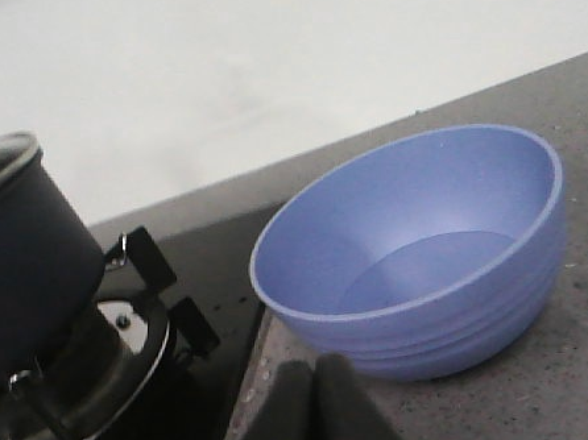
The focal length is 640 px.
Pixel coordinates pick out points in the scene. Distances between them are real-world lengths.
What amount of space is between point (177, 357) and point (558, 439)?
229mm

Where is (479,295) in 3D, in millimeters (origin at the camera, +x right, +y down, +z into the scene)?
(67, 27, 231)

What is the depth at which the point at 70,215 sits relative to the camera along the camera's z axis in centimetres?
37.7

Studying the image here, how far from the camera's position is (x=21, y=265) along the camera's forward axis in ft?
1.091

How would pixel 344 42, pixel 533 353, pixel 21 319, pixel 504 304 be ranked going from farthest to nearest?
pixel 344 42 → pixel 21 319 → pixel 533 353 → pixel 504 304

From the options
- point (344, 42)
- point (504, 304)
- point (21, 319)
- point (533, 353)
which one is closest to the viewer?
point (504, 304)

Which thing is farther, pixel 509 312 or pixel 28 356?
pixel 28 356

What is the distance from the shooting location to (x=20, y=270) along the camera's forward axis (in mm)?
332

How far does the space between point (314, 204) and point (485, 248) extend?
0.305 ft

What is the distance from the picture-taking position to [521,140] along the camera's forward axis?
0.296 meters

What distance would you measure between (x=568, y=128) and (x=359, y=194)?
6.99 inches

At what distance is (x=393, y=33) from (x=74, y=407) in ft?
1.265

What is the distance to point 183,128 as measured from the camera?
626mm

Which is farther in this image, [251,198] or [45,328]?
[251,198]

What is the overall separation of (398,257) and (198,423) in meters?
0.139

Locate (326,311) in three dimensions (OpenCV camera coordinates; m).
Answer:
(0.017, 0.048, 0.337)

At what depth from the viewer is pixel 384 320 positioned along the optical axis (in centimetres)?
23.4

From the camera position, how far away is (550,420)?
0.253 meters

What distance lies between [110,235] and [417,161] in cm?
39.8

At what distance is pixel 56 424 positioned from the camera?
1.122ft

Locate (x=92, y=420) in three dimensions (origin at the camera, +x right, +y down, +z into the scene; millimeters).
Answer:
(-112, 112, 365)

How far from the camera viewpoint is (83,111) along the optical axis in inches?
24.78
